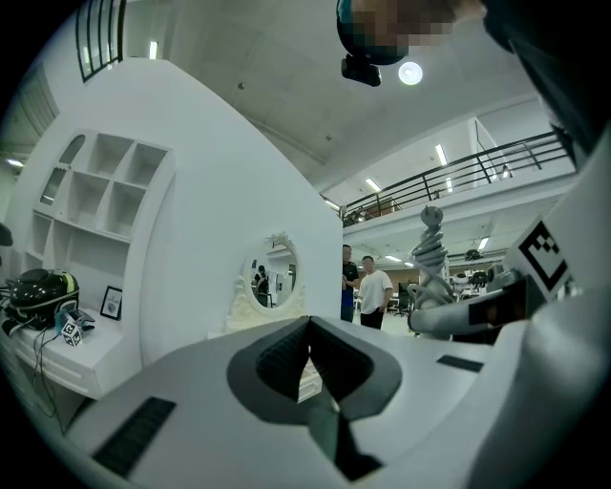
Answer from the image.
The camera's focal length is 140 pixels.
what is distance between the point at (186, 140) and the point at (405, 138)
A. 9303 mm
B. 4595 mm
B
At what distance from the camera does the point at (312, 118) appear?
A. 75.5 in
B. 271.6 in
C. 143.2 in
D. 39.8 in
C
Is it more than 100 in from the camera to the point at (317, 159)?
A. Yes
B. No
A
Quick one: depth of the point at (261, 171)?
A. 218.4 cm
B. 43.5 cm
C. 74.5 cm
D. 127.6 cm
D
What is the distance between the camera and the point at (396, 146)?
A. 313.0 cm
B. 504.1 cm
A
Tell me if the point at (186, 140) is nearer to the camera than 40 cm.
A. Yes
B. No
B
